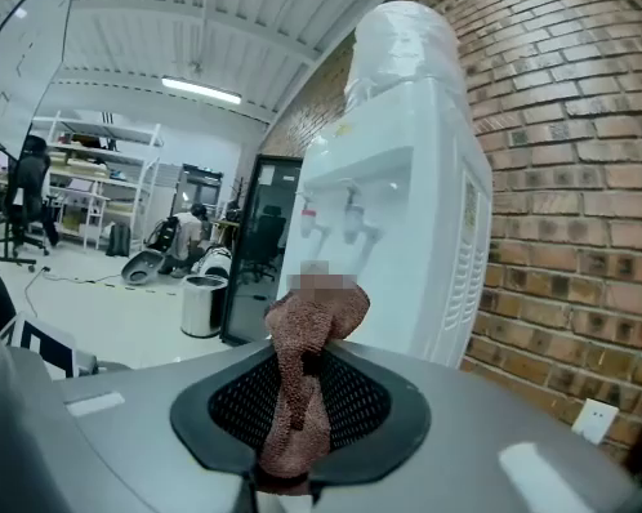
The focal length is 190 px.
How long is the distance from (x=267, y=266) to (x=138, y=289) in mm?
1315

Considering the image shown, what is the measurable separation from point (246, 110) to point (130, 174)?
2.310 metres

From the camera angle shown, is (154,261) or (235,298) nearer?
(235,298)

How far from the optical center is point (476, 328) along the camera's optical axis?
0.416 meters

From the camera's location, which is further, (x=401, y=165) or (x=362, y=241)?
(x=362, y=241)

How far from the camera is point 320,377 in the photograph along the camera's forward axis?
98mm

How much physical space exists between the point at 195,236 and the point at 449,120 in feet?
7.633

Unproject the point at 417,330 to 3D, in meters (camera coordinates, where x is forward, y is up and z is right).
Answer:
(0.174, -0.071, 0.092)

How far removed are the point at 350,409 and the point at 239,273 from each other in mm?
974

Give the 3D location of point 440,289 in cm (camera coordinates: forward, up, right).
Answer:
(19.3, -3.6, 12.8)

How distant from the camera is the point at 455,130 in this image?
186 millimetres

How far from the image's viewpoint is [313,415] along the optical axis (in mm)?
88

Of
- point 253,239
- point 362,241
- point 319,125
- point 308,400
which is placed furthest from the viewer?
point 319,125

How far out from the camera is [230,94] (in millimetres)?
1990

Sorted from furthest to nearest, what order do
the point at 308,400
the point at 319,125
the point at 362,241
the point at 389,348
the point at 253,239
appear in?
the point at 319,125, the point at 253,239, the point at 362,241, the point at 389,348, the point at 308,400

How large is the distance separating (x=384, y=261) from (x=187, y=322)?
1.144 metres

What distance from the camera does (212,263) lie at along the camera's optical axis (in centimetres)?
131.2

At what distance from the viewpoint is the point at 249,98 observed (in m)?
2.608

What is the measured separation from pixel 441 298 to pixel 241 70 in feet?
11.448

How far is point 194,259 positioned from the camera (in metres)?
2.000

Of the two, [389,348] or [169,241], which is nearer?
[389,348]

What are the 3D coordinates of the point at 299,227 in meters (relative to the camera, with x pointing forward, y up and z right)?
(0.387, 0.059, -0.043)

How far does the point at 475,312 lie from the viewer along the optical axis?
0.313 meters
